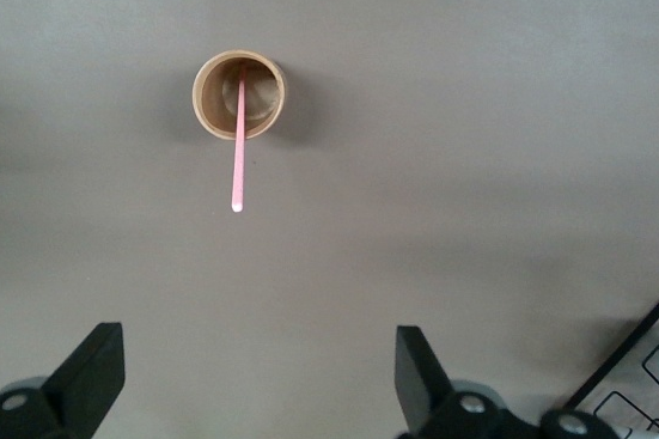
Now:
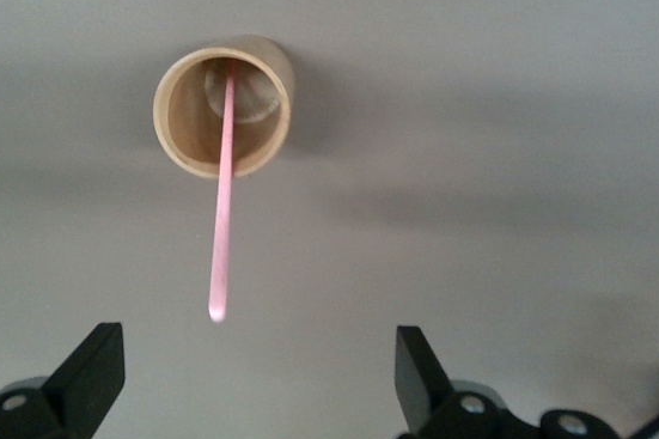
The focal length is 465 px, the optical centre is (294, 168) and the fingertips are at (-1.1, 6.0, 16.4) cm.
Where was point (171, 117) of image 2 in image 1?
[203, 101]
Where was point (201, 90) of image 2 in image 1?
[220, 93]
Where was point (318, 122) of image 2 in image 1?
[307, 120]
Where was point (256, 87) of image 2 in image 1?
[260, 92]
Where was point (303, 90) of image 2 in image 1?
[295, 95]
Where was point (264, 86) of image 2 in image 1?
[267, 91]
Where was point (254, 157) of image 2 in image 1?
[261, 126]
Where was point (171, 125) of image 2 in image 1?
[203, 106]
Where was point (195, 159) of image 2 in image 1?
[219, 129]
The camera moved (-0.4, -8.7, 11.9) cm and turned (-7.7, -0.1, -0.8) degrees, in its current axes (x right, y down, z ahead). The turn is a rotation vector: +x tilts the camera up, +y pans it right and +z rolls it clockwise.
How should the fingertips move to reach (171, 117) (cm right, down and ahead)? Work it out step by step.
Same point in image 1: (203, 101)
Lens distortion: small
Corrected for the turn = (203, 101) rotated by (7.7, 0.1, 0.8) degrees = (203, 34)
Disparity in y = 34 - 117 = -83 px
Pixels from centre = 34 - 168 = -134 px
Depth = (focal length * move down - pixels from centre * move ahead) / disparity = (465 * (-8.7) - (-134) * 11.9) / (-83) = (-4045.5 - (-1594.6)) / (-83) = -2450.9 / (-83) = 29.5 cm
Right of the camera = (x - centre x) * depth / focal length = (171 - 294) * 29.5 / 465 = -7.8 cm
Down from the camera = (y - centre y) * depth / focal length = (117 - 168) * 29.5 / 465 = -3.2 cm
Offset = (right, down, depth) - fingertips = (-7.8, -3.2, 29.5) - (-1.1, 6.0, 16.4) = (-6.7, -9.2, 13.1) cm
Between the fingers? no
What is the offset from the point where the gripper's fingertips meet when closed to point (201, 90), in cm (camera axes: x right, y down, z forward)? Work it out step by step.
Same point in image 1: (220, 93)
Lens distortion: small
Corrected for the turn = (220, 93) rotated by (7.7, 0.1, 0.8) degrees = (220, 26)
Disparity in y = 26 - 90 = -64 px
Pixels from centre = 26 - 168 = -142 px
Depth = (focal length * move down - pixels from centre * move ahead) / disparity = (465 * (-8.7) - (-142) * 11.9) / (-64) = (-4045.5 - (-1689.8)) / (-64) = -2355.7 / (-64) = 36.8 cm
Right of the camera = (x - centre x) * depth / focal length = (201 - 294) * 36.8 / 465 = -7.4 cm
Down from the camera = (y - centre y) * depth / focal length = (90 - 168) * 36.8 / 465 = -6.2 cm
Offset = (right, down, depth) - fingertips = (-7.4, -6.2, 36.8) - (-1.1, 6.0, 16.4) = (-6.3, -12.2, 20.4) cm
Between the fingers? no
